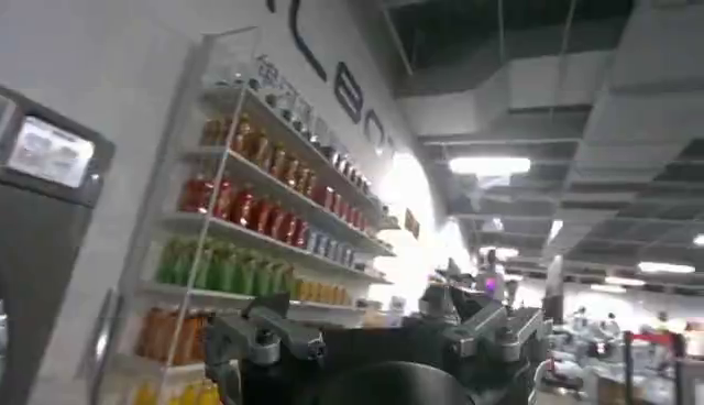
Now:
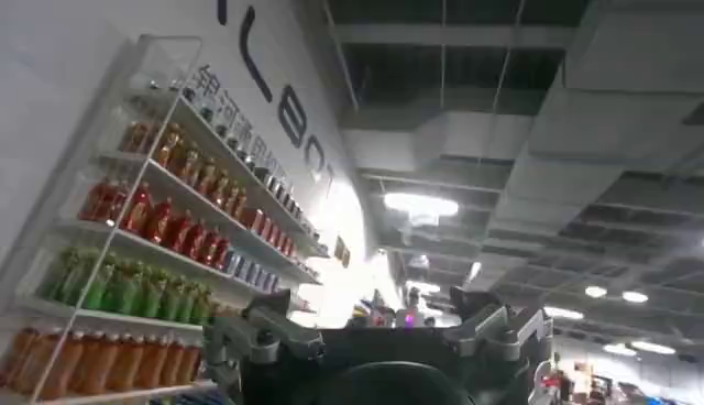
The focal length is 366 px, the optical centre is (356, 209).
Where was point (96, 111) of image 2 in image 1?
[176, 113]
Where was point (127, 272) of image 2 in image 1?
[222, 255]
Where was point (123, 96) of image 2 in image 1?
[197, 95]
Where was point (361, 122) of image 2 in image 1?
[417, 88]
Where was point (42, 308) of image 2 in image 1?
[162, 290]
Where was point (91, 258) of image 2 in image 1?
[193, 244]
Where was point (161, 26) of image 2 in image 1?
[219, 24]
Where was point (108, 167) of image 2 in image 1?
[194, 162]
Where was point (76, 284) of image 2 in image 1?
[185, 268]
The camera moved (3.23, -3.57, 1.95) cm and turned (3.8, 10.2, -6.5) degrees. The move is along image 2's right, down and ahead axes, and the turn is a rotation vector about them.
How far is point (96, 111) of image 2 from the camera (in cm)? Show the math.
Match in image 1: (176, 113)
Lens distortion: small
With the camera's turn undone = (176, 113) rotated by (-3.8, -10.2, 6.5) degrees = (103, 104)
Disparity in x = 103 − 96 = 7 px, too small to triangulate
Depth by eye ≈ 168.4 cm
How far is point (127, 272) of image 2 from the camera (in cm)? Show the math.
Match in image 1: (222, 255)
Lens distortion: small
With the camera's turn undone = (222, 255) rotated by (-3.8, -10.2, 6.5) degrees = (134, 264)
Disparity in y = 264 − 272 = -8 px, too small to triangulate
Depth by eye ≈ 161.1 cm
